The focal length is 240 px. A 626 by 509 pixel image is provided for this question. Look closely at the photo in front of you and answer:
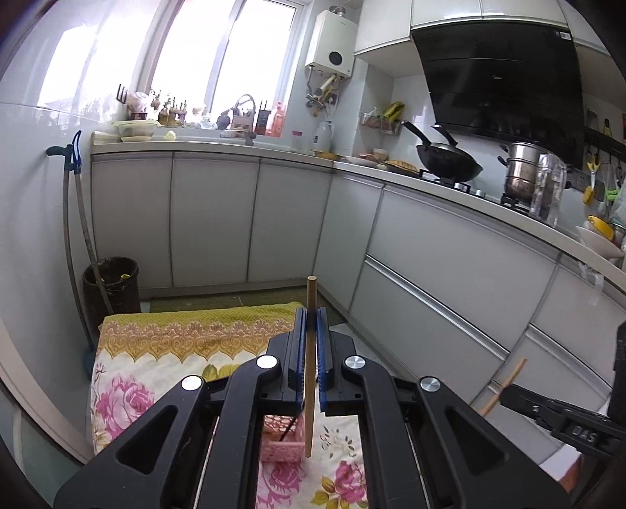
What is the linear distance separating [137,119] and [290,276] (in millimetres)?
1398

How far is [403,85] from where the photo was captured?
4.352 ft

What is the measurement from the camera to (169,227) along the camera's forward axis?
3.059ft

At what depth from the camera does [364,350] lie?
1.05 meters

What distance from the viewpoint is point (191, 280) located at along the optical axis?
1.09 metres

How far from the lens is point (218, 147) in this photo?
89.2 cm

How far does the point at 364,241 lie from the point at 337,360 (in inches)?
39.39

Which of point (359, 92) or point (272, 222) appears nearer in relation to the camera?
point (272, 222)

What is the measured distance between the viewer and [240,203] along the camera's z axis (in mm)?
1062

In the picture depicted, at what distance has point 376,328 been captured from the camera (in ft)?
3.30

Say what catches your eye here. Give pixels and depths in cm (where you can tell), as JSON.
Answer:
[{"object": "floral cloth", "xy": [164, 345], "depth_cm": 45.7}, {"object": "pink perforated utensil holder", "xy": [282, 446], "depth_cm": 26.2}, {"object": "black bin", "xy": [112, 290], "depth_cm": 61.4}, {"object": "wooden chopstick", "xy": [311, 298]}]

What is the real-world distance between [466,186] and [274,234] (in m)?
0.98

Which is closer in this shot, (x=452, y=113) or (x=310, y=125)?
(x=452, y=113)

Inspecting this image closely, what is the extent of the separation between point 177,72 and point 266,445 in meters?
1.93

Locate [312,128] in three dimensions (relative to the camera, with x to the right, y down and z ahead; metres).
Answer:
(-0.005, -0.918, 1.572)

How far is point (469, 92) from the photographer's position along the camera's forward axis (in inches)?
32.08

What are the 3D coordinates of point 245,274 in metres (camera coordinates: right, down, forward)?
(-0.353, 0.098, 1.236)

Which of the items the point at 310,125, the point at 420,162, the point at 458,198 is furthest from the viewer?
the point at 310,125
